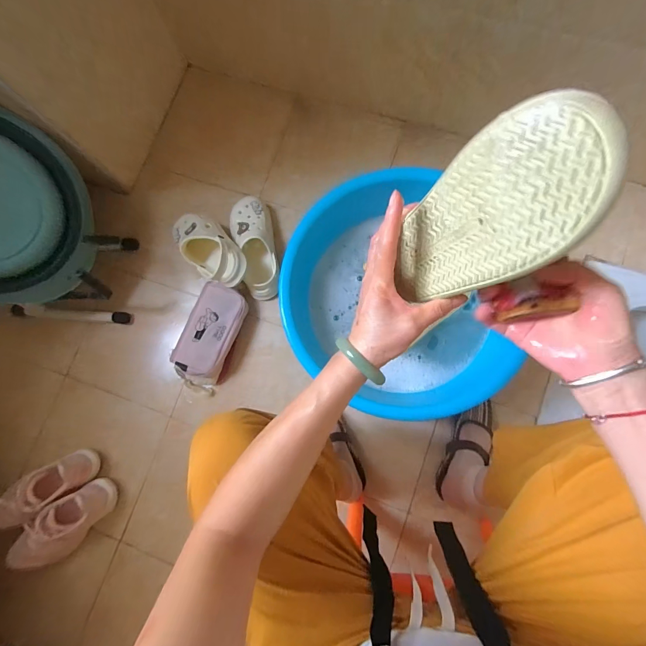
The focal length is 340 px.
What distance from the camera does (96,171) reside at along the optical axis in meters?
0.835

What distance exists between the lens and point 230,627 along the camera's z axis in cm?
24.3

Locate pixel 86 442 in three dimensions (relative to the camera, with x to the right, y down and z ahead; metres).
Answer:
(-0.584, 0.294, 0.845)

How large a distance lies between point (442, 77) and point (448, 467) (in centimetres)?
85.9

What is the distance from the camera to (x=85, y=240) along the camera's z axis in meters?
0.764

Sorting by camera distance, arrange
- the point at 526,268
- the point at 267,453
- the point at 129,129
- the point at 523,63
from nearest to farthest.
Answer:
the point at 526,268 < the point at 267,453 < the point at 523,63 < the point at 129,129

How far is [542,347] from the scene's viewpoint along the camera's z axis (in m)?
0.316

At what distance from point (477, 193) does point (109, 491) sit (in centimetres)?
92.4

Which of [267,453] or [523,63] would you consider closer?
[267,453]

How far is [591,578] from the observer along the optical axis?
0.364m

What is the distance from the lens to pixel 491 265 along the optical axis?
0.264m

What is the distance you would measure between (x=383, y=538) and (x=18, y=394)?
0.950m

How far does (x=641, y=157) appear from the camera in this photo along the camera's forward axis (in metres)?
0.696

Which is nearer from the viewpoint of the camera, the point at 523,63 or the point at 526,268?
the point at 526,268

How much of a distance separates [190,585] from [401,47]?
978 mm

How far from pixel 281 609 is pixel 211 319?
0.580 meters

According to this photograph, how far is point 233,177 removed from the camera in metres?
0.906

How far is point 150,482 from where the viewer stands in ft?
2.699

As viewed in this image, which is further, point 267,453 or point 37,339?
point 37,339

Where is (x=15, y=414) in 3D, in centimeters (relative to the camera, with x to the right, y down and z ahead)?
(-76.4, 22.7, 85.0)

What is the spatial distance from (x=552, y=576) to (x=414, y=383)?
399 mm

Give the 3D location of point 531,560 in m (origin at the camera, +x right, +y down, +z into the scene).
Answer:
(0.244, 0.279, 0.401)

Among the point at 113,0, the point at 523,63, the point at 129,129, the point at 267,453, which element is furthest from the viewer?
the point at 129,129
